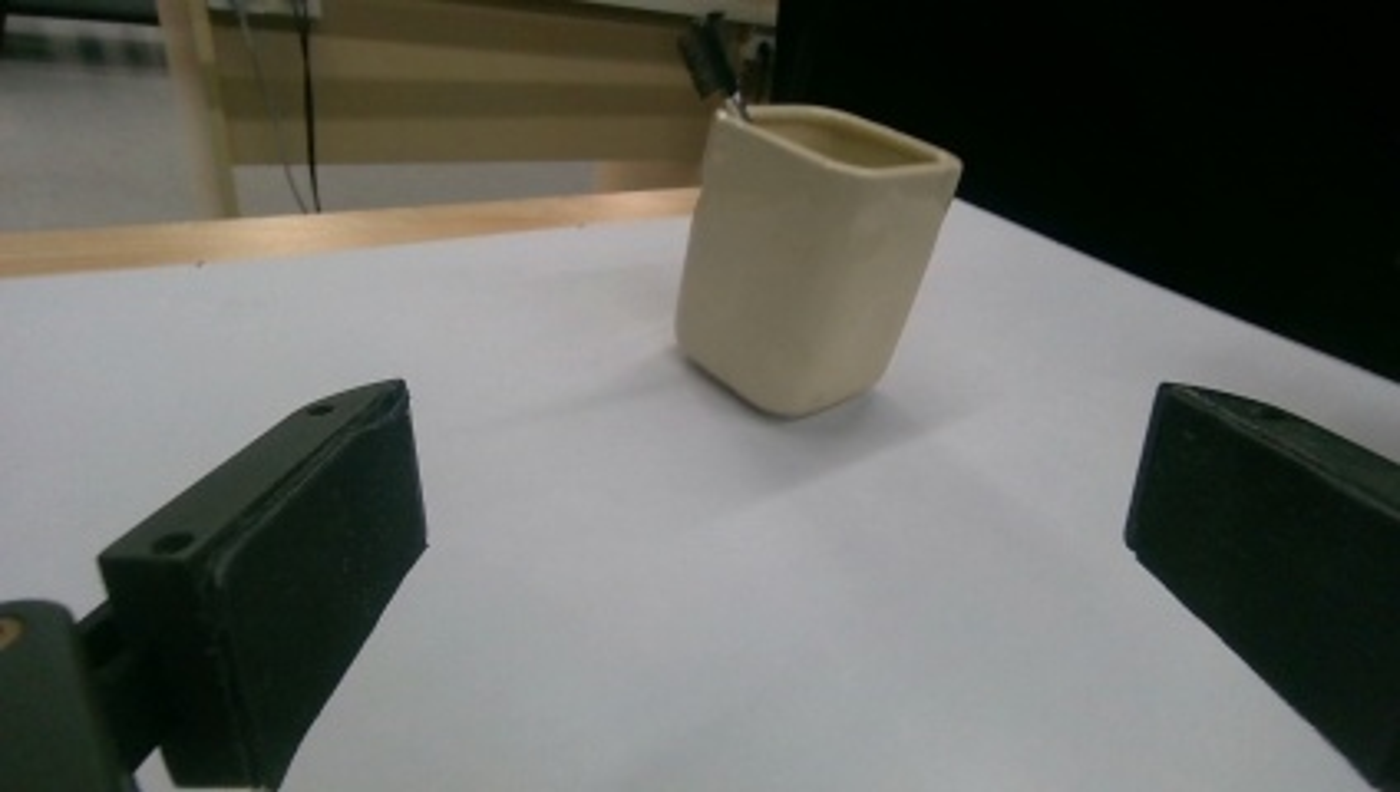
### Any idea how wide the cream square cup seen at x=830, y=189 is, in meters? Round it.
approx. 0.10 meters

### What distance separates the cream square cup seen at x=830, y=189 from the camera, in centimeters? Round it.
approx. 24 centimeters

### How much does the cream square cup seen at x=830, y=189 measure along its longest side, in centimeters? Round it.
approx. 14 centimeters

